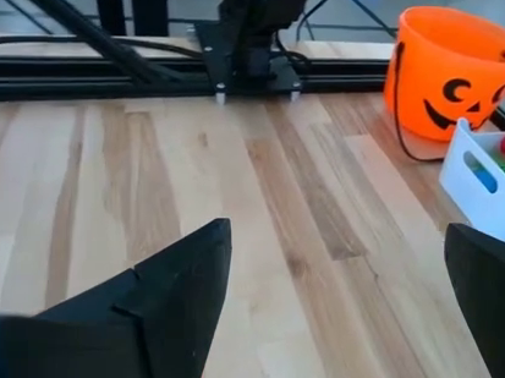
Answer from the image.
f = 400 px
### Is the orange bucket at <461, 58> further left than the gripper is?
nope

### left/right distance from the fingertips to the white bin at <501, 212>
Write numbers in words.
one hundred eighty-eight millimetres to the right

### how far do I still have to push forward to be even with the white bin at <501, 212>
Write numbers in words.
two hundred sixty-two millimetres

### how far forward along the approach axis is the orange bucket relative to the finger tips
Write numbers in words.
three hundred seventy-seven millimetres

